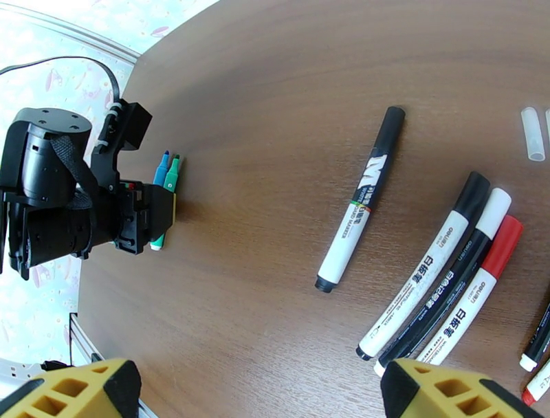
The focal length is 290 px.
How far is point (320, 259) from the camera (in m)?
0.218
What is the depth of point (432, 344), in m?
0.145
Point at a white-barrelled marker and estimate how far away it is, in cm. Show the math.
Position in the image: (348, 224)
Edge pixels: (352, 196), (374, 205)
Size in the image = √((374 - 352)² + (205 - 196)²) = 24 px
True size ≈ 1.6 cm
Distance = focal length × true size / size in the image = 290 × 1.6 / 24 = 19.3 cm
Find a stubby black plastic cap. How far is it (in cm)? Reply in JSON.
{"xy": [390, 128], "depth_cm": 18.3}
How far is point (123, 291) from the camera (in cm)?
40.5
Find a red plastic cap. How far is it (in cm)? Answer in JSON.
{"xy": [506, 234], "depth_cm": 12.6}
